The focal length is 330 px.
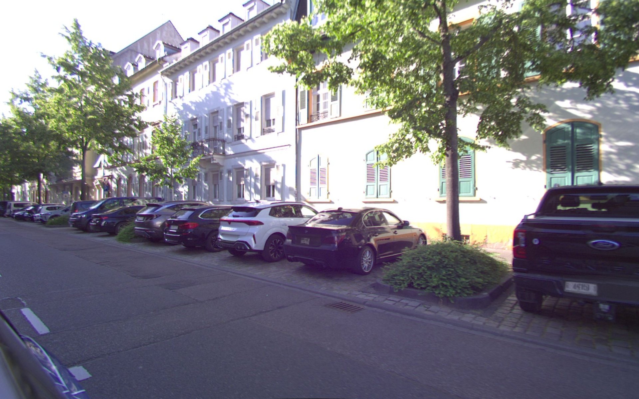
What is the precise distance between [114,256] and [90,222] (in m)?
8.18

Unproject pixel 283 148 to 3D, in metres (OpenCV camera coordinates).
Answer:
(-1.59, -2.50, 17.13)

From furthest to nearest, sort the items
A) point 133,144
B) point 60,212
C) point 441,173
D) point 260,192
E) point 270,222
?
point 133,144
point 60,212
point 260,192
point 441,173
point 270,222

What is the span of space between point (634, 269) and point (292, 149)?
1434 centimetres

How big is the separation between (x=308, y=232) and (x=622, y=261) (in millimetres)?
4916

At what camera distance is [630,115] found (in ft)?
28.4

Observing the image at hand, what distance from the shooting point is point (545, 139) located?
32.3ft

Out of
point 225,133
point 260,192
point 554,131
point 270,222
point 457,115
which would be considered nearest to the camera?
point 457,115

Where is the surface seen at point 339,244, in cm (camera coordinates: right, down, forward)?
(51, 91, 667)

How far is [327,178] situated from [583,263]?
11951 mm

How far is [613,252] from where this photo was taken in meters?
3.51

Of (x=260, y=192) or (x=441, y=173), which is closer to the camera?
(x=441, y=173)

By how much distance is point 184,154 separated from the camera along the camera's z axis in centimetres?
1522

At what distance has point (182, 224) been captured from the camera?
10186 mm

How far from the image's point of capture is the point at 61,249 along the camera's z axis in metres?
11.2

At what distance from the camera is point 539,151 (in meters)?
9.95

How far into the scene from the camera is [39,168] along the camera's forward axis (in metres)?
30.4

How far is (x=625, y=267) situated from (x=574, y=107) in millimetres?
7957

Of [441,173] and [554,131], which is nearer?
[554,131]

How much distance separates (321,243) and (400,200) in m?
6.89

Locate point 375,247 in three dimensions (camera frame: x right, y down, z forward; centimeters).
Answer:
(136, 108, 741)

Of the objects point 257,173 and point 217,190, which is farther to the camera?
point 217,190

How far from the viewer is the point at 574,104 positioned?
9.42 meters
